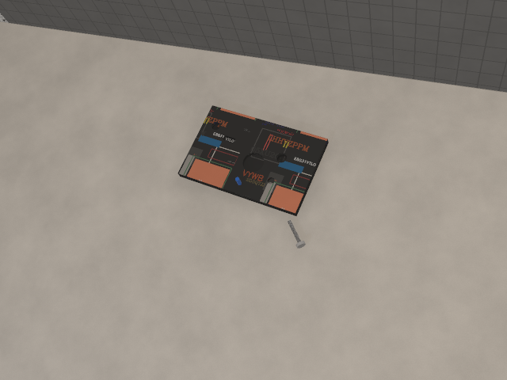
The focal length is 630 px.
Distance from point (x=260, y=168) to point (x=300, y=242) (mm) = 100
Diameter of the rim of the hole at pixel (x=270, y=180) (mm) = 8
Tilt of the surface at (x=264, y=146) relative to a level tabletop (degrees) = 0
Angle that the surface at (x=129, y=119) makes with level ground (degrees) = 0
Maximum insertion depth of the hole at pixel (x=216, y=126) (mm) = 5
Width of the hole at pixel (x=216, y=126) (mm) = 10
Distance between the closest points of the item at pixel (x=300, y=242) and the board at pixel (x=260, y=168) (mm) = 8
